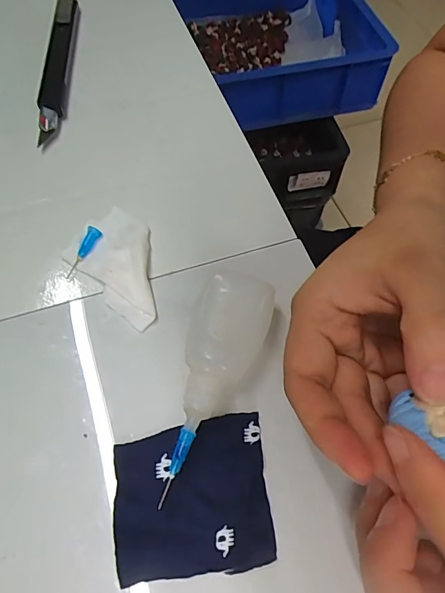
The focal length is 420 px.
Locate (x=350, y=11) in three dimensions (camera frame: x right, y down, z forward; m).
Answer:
(0.281, -0.629, 0.916)

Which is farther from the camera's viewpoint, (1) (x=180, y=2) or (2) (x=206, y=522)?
(1) (x=180, y=2)

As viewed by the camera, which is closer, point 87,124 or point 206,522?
point 206,522

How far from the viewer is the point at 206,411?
172 mm

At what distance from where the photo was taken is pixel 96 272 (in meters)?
0.212

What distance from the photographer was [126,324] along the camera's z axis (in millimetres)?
203

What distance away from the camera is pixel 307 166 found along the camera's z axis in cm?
85.1

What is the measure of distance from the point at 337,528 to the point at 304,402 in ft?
0.296

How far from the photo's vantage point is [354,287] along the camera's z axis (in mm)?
163

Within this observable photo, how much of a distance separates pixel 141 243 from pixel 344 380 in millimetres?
122

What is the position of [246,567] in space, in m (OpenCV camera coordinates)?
(0.009, 0.103, 0.159)

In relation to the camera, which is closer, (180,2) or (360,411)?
(360,411)

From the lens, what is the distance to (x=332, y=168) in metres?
0.874

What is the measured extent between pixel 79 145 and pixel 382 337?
0.704ft

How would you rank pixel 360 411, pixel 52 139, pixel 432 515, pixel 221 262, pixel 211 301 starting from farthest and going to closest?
pixel 52 139, pixel 221 262, pixel 211 301, pixel 360 411, pixel 432 515

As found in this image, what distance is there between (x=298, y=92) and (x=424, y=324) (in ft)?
2.544

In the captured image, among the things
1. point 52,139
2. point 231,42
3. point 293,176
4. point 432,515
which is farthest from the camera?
point 231,42

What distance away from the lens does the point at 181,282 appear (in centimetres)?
21.8

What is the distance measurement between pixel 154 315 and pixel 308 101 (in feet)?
2.477

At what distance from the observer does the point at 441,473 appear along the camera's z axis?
0.115 m

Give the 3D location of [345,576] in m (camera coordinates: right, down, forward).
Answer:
(0.056, 0.127, 0.189)

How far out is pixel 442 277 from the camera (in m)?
0.142

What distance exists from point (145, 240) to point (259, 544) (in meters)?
0.149
